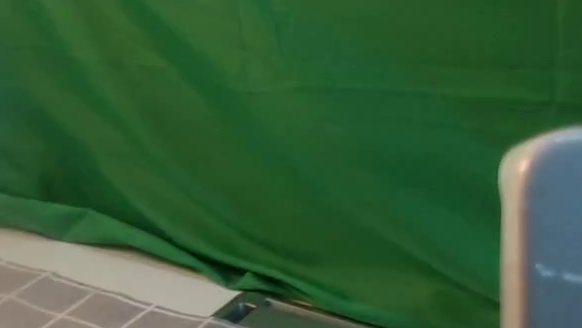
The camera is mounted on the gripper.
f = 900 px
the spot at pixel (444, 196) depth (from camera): 0.55 metres
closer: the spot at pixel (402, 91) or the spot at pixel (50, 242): the spot at pixel (402, 91)
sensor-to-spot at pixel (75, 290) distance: 0.63 metres
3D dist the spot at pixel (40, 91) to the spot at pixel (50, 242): 0.12 metres
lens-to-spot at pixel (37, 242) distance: 0.70 metres
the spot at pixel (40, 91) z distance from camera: 0.69 metres
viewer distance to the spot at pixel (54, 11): 0.66 metres
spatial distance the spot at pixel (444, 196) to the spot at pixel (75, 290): 0.27 metres
